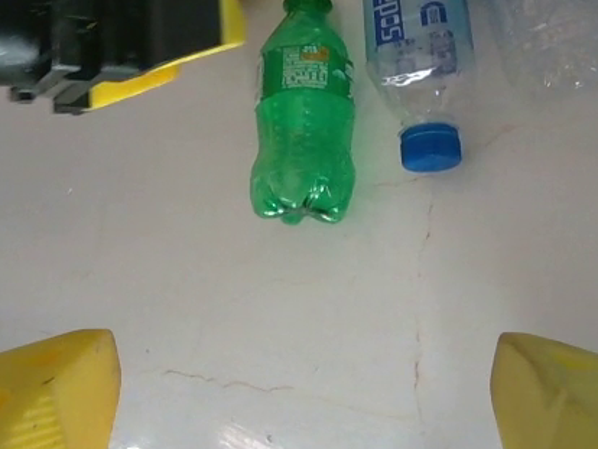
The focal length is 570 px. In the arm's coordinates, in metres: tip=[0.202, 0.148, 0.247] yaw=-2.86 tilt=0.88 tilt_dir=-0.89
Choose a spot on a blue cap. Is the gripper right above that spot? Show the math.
Blue cap: pixel (431, 147)
Where the gripper would land: (497, 349)
Gap right in the image: about -0.018 m
Gap up in the image: about 0.100 m
Image right, in the arm's axes = (cos(yaw), sin(yaw)) = (cos(-2.86), sin(-2.86)) = (-0.961, -0.278)
Image up, in the arm's axes = (-sin(yaw), cos(yaw)) = (0.278, -0.961)
Move = gap right * image right + gap up * image up = -0.018 * (-0.961, -0.278) + 0.100 * (0.278, -0.961) = (0.045, -0.091) m
Goal = tip + move = (0.202, 0.148) + (0.045, -0.091) = (0.247, 0.057) m
Length of the move = sqrt(0.045^2 + (-0.091)^2) = 0.102 m
Lined up (within 0.02 m)? 0.102 >= 0.02, so no
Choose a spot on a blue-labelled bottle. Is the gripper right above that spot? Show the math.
Blue-labelled bottle: pixel (418, 22)
Where the gripper would land: (497, 349)
Gap right in the image: about -0.016 m
Gap up in the image: about 0.166 m
Image right, in the arm's axes = (cos(yaw), sin(yaw)) = (cos(-2.86), sin(-2.86)) = (-0.961, -0.278)
Image up, in the arm's axes = (-sin(yaw), cos(yaw)) = (0.278, -0.961)
Move = gap right * image right + gap up * image up = -0.016 * (-0.961, -0.278) + 0.166 * (0.278, -0.961) = (0.062, -0.155) m
Goal = tip + move = (0.202, 0.148) + (0.062, -0.155) = (0.264, -0.007) m
Length of the move = sqrt(0.062^2 + (-0.155)^2) = 0.167 m
Lined up (within 0.02 m)? 0.167 >= 0.02, so no
